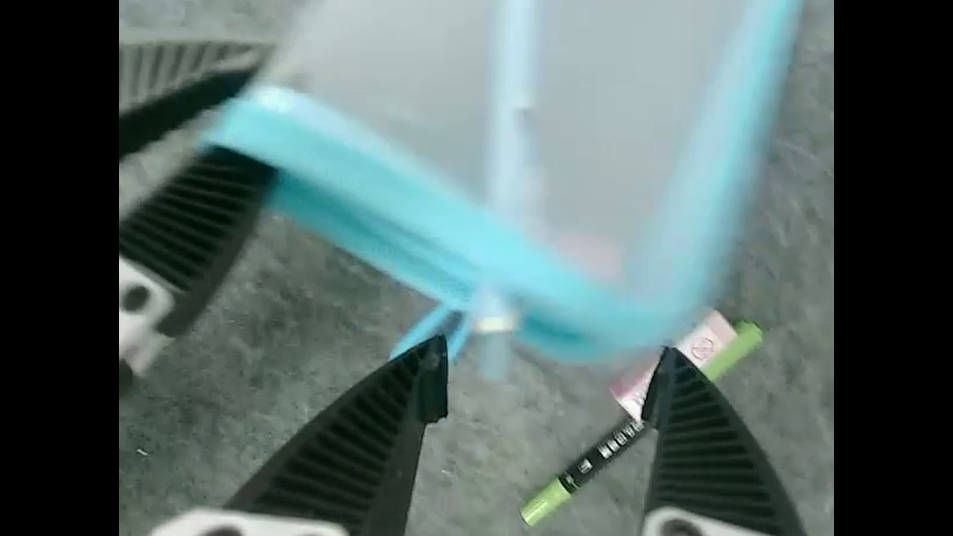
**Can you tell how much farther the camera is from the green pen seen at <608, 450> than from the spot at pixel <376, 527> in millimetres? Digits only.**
170

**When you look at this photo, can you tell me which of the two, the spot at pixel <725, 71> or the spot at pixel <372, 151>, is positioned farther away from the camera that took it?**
spot at pixel <725, 71>

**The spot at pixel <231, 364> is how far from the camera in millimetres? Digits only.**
246

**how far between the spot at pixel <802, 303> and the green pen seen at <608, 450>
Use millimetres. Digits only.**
114

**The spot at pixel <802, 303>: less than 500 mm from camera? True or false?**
True

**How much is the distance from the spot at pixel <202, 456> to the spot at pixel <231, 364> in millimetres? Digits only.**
48

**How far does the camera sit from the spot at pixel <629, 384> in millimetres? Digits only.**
241

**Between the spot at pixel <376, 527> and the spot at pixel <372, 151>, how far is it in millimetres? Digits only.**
98

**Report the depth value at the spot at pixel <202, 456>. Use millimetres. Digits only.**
254

